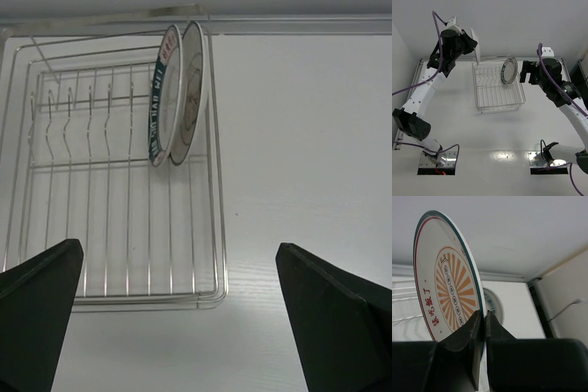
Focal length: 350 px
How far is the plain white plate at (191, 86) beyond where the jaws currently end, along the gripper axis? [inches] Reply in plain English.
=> Only counting the approach direction, the plain white plate at (191, 86) is forward of the fingertip plane by 11.0 inches.
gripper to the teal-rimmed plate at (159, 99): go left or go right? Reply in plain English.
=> In this image, the teal-rimmed plate at (159, 99) sits on the gripper's left.
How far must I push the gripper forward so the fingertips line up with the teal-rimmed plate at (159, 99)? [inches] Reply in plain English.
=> The along-axis distance from the fingertips to the teal-rimmed plate at (159, 99) works out to 14.4 inches.
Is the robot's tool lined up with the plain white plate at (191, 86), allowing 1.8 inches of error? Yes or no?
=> no
